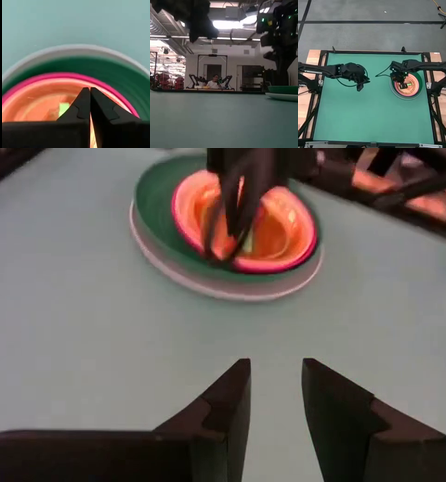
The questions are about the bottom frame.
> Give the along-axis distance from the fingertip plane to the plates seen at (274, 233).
Around 33.4 cm forward.
